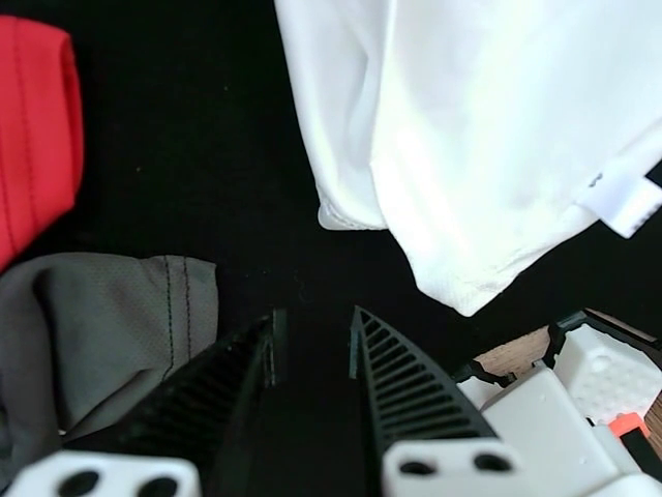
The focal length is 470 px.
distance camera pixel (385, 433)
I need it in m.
Approx. 0.08 metres.
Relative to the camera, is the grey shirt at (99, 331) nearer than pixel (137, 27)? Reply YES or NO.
NO.
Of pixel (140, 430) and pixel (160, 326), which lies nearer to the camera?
Pixel (140, 430).
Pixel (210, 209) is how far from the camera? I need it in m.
Approx. 0.18 metres.
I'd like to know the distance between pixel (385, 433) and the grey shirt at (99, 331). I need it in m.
Approx. 0.14 metres.
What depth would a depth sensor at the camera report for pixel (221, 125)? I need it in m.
Approx. 0.17 metres.
